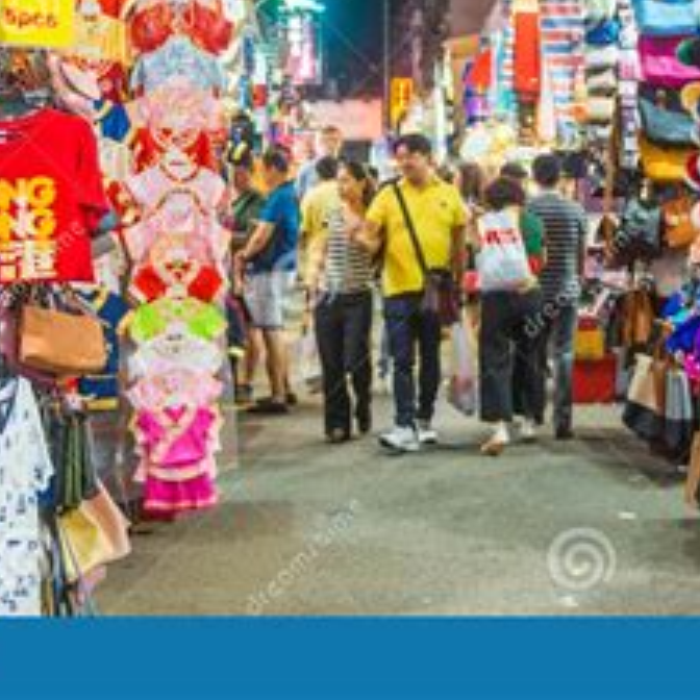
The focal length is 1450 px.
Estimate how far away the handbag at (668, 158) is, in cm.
839.8
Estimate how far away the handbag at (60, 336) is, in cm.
420.3
